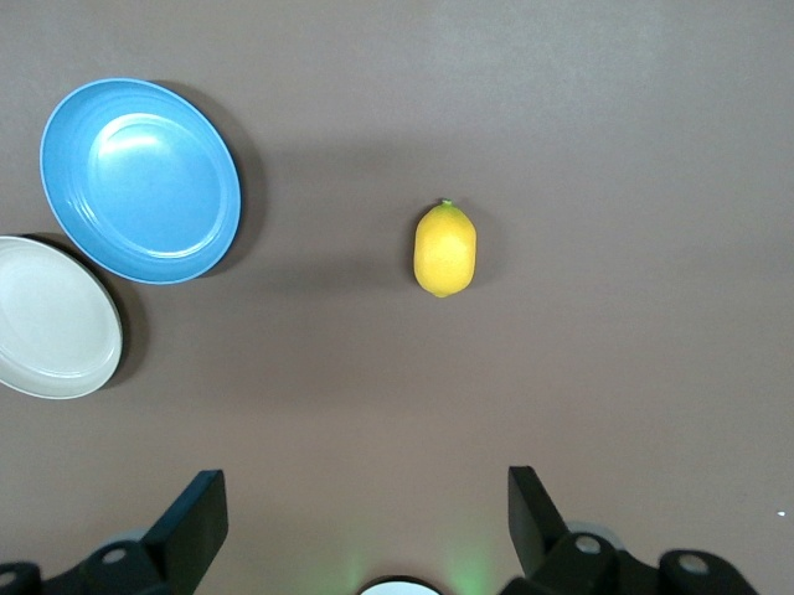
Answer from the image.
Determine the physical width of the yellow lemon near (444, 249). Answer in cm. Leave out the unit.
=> 5.8
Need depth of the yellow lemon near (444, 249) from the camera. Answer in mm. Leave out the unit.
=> 431
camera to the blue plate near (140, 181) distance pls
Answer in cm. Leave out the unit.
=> 48.0
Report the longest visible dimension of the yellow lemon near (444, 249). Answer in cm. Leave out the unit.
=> 9.1
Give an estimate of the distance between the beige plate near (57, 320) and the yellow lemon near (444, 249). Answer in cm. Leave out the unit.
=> 44.8
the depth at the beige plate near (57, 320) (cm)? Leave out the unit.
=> 54.0
